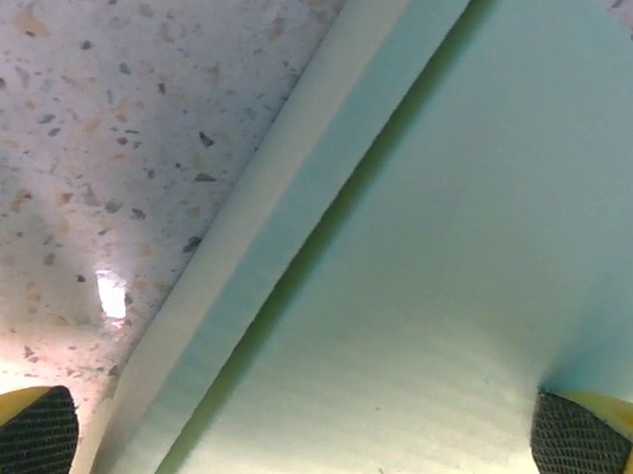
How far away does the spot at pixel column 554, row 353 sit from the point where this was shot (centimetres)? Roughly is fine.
Around 10 centimetres.
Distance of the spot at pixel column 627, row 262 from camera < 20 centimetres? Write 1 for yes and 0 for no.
1
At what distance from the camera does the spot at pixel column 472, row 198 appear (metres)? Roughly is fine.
0.08 metres, roughly.
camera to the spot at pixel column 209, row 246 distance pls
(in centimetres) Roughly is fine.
Maybe 10 centimetres.
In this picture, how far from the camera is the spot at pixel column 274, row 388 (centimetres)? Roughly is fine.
8 centimetres.
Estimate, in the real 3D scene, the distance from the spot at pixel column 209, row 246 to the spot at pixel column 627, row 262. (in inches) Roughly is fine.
Best guess: 3 inches.
